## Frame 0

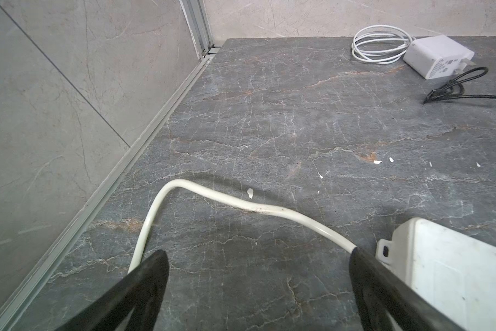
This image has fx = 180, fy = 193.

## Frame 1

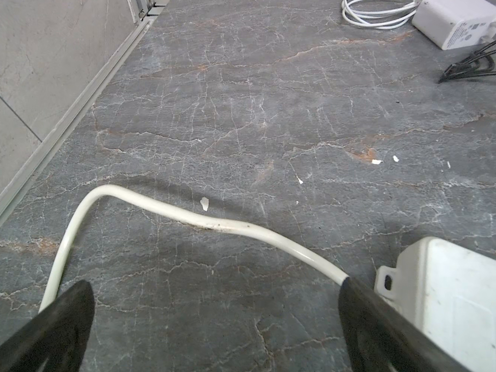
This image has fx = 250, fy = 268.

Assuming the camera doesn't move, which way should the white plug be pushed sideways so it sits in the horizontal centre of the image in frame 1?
left
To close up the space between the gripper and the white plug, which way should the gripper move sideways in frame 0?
right
